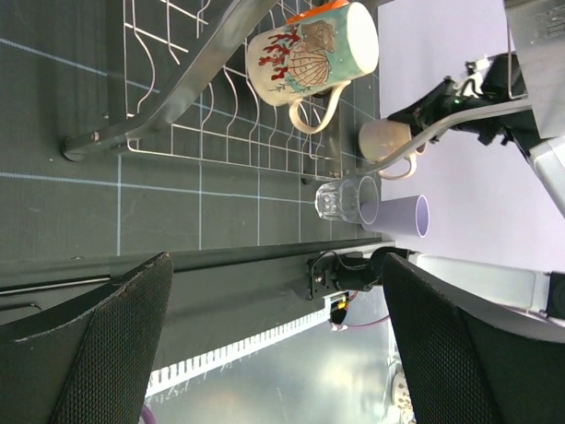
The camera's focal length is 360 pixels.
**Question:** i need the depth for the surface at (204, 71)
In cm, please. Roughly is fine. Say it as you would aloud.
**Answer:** Twenty-two centimetres.

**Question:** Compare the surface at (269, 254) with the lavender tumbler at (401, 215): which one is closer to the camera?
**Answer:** The surface at (269, 254).

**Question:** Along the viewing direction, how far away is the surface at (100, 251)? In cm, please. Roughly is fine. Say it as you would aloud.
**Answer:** Thirty-five centimetres.

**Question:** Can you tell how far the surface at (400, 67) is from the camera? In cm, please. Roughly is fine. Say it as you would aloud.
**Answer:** Ninety-five centimetres.

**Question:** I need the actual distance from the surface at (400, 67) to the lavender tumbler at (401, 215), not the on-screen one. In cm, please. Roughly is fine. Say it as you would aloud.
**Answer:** Forty-four centimetres.

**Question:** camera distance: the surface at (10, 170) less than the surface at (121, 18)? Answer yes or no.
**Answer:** Yes.

